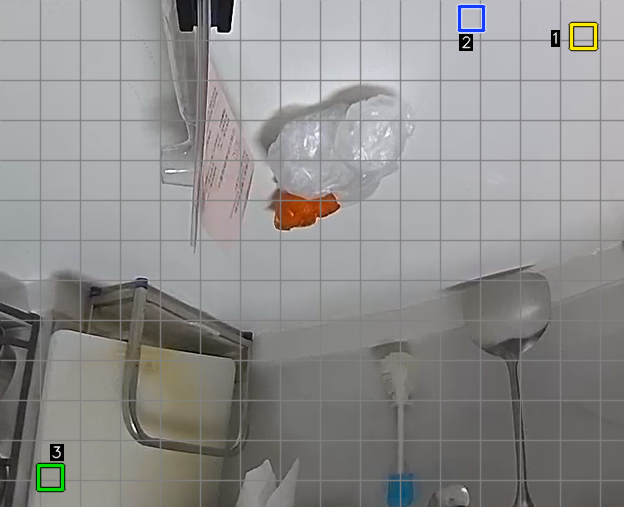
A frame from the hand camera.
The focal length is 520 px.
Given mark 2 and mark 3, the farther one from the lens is mark 3.
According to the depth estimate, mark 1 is 245 millimeters from the camera.
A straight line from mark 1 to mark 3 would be 512 millimeters long.
